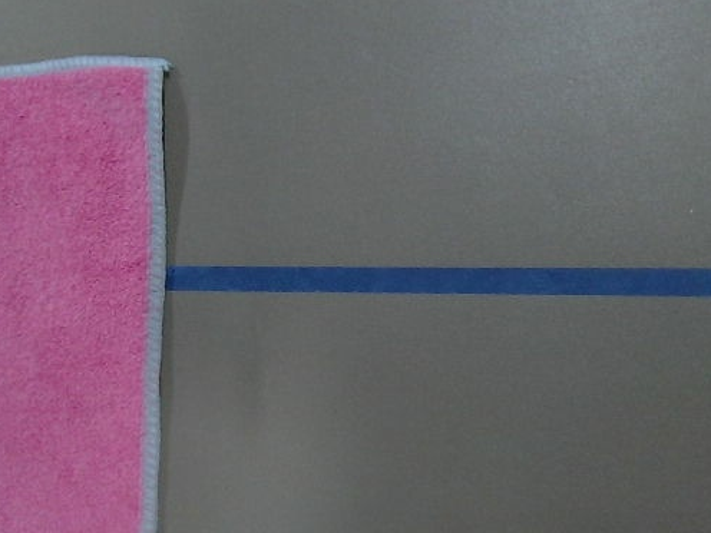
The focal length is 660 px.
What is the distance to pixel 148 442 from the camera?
10.15 inches

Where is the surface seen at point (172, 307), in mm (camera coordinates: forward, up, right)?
(268, -16, -73)

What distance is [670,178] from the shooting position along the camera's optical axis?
23.9 cm

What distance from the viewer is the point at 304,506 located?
0.247 m

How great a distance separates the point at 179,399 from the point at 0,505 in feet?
0.274

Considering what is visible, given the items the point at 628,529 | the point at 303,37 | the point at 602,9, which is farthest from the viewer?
the point at 303,37

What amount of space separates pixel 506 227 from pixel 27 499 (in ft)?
0.706

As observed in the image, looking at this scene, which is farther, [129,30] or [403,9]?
[129,30]

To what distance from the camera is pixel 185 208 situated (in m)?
0.273

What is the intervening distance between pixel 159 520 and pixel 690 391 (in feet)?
0.666

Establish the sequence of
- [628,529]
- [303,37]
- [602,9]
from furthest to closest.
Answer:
[303,37] → [602,9] → [628,529]

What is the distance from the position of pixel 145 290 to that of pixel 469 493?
0.487 feet

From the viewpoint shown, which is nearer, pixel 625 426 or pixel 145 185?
pixel 625 426

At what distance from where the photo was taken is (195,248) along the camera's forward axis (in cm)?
27.0

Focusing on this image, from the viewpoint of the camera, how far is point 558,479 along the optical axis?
232mm

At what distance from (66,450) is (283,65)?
0.176 metres

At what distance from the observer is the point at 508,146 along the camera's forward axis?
0.824ft

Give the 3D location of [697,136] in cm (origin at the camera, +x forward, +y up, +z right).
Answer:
(23.9, 4.8, 12.5)

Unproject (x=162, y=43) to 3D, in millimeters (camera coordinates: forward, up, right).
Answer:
(286, 94, -81)

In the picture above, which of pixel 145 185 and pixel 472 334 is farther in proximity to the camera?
pixel 145 185

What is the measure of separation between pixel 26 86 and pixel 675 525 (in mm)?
311

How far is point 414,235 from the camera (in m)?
0.253

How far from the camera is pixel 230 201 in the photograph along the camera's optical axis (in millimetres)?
270
